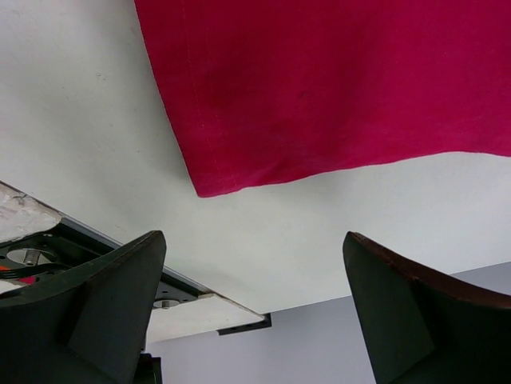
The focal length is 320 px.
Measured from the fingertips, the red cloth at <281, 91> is 6.6 centimetres away.
